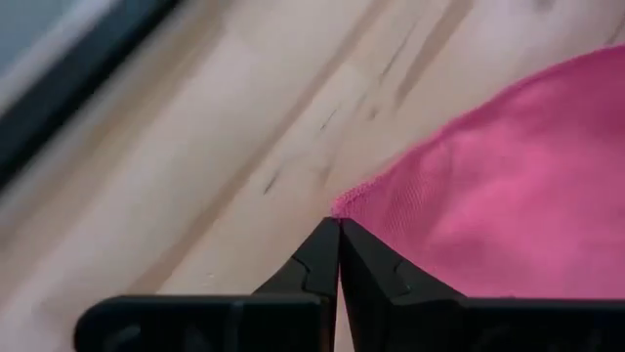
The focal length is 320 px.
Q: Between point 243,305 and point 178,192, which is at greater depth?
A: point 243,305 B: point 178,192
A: B
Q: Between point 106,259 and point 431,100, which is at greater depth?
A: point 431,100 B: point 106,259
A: A
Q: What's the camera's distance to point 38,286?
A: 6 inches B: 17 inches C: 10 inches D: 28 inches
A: A
